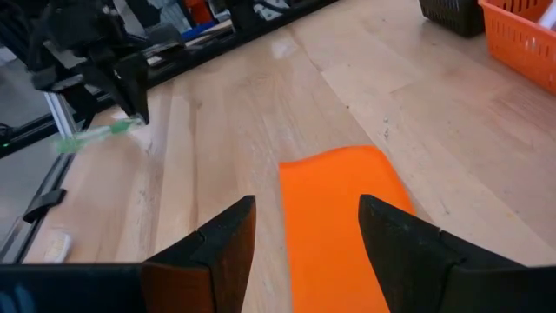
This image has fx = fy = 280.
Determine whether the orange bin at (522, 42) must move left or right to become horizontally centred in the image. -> left
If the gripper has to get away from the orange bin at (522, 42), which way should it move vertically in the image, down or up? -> down
